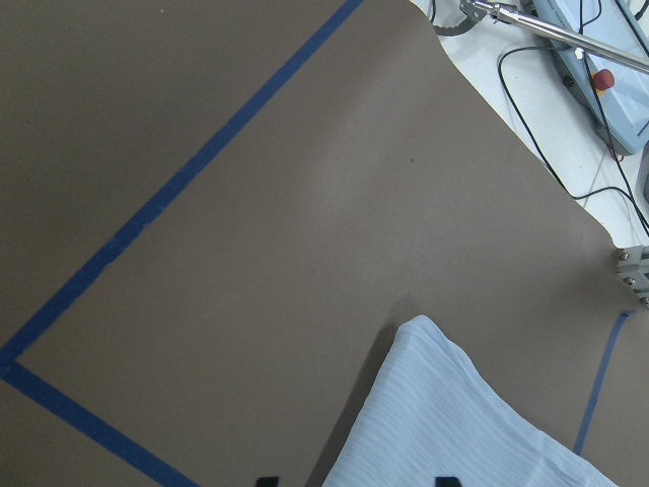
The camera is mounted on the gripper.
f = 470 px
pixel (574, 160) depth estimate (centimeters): 67.0
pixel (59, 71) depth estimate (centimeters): 27.1
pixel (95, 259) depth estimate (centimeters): 26.2
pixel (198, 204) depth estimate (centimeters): 29.6
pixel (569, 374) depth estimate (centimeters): 42.7
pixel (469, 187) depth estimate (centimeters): 41.3
